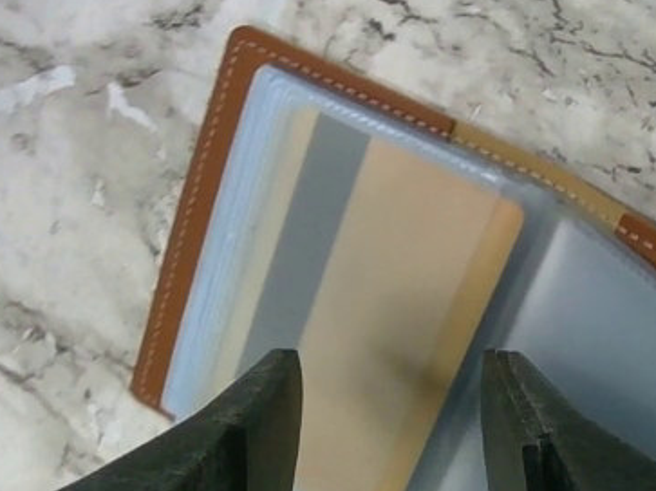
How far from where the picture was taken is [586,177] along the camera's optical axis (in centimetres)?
15.3

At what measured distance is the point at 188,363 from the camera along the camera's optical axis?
0.201 meters

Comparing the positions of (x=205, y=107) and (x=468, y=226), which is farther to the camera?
(x=205, y=107)

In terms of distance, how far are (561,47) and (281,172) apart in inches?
2.57

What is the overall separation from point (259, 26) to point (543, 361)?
99 mm

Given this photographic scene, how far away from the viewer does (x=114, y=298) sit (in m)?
0.224

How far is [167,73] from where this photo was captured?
20.1 cm

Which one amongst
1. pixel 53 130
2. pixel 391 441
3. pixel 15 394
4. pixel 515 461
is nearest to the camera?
pixel 515 461

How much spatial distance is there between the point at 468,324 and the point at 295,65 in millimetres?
71

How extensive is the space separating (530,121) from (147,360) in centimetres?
12.3

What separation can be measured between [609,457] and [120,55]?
0.537 feet

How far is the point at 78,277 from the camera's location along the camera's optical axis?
0.229 m

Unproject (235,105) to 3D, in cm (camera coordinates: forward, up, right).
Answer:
(19.2, 3.3, -2.1)

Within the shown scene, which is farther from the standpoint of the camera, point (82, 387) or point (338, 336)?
point (82, 387)

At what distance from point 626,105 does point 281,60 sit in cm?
7.9

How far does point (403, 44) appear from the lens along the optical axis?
0.168 meters

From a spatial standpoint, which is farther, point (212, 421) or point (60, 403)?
point (60, 403)

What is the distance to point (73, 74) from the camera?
0.216 m

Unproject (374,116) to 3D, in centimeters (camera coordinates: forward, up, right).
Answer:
(16.6, 2.7, 1.0)

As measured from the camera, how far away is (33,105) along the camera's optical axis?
226 mm

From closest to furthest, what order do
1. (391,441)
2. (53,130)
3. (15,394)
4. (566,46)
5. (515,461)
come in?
(515,461)
(566,46)
(391,441)
(53,130)
(15,394)

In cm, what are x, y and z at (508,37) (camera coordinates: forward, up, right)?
(15.6, 4.2, 3.7)

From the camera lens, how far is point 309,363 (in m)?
0.181
